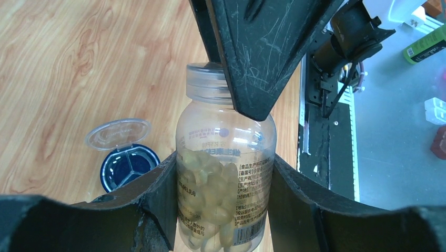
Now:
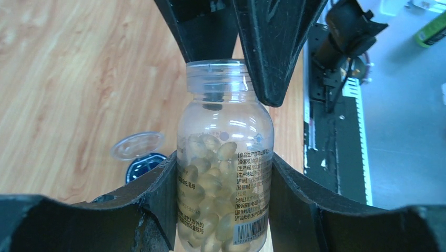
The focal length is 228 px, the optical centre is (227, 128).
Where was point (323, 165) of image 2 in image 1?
[315, 170]
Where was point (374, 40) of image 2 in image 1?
[380, 46]
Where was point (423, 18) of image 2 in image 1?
[411, 36]
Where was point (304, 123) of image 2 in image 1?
[299, 126]
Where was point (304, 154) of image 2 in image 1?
[298, 157]
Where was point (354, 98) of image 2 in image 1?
[347, 105]
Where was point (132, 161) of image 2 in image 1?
[110, 152]
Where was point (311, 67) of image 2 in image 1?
[308, 69]
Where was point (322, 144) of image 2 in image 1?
[315, 149]
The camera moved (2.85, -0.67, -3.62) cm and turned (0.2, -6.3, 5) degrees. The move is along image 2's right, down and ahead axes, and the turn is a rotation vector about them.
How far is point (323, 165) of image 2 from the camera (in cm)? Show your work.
Match in image 1: (315, 170)
Lens distortion: small
Without the rotation = (315, 170) rotated by (-0.2, 6.3, -5) degrees = (349, 164)
Parallax in x = 349 − 323 = 26 px
Pixels from centre = 349 − 227 = 122 px
Depth = (focal length × move right − pixels from centre × move ahead) ÷ parallax = (228 × 2.85 − 122 × (-3.62)) ÷ 26 = (649.8 − (-441.64)) ÷ 26 = 1091.44 ÷ 26 = 42.0 cm
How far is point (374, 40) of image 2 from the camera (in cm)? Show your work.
Match in image 1: (380, 46)
Lens distortion: small
Without the rotation = (380, 46) rotated by (-0.2, 6.3, -5) degrees = (410, 25)
Parallax in x = 410 − 374 = 36 px
Pixels from centre = 410 − 227 = 183 px
Depth = (focal length × move right − pixels from centre × move ahead) ÷ parallax = (228 × 2.85 − 183 × (-3.62)) ÷ 36 = (649.8 − (-662.46)) ÷ 36 = 1312.26 ÷ 36 = 36.5 cm
